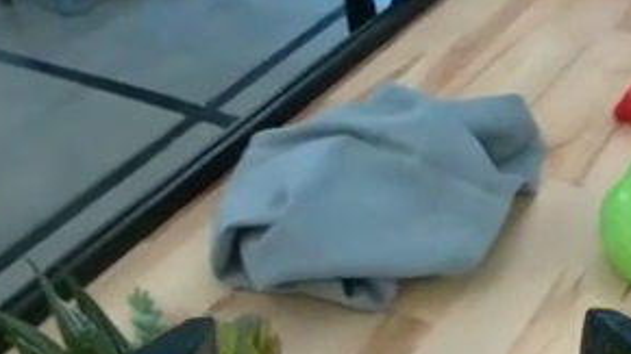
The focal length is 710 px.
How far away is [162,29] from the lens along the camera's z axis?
3.147 metres

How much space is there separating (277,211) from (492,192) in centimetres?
12.9

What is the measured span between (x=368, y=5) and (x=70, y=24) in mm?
2959

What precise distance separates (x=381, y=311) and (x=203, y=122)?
205.4cm

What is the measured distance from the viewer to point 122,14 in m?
3.384

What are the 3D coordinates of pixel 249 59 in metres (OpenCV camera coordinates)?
(-0.250, -0.444, 2.730)

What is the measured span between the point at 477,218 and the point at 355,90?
0.815ft

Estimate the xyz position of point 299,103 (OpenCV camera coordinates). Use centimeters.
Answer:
(-1.3, -6.3, 61.8)

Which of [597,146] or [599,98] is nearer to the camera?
[597,146]

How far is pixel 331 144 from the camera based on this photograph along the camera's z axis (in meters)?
0.455

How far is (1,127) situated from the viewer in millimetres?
2700

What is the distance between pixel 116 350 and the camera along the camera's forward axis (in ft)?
0.987

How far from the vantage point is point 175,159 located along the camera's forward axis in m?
2.249

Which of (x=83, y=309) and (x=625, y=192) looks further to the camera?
(x=625, y=192)

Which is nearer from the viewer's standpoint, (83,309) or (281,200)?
(83,309)

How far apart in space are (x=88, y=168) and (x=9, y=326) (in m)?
2.138

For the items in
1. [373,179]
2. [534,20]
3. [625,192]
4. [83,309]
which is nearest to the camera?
[83,309]

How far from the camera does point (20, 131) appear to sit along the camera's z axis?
2650 mm

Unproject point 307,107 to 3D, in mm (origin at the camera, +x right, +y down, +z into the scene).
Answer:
(-6, -60, 620)

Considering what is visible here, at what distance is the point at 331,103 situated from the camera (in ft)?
2.033

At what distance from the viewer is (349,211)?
1.357 ft

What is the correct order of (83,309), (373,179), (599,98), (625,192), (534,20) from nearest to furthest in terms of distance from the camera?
(83,309) → (625,192) → (373,179) → (599,98) → (534,20)

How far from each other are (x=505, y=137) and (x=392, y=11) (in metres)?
0.279
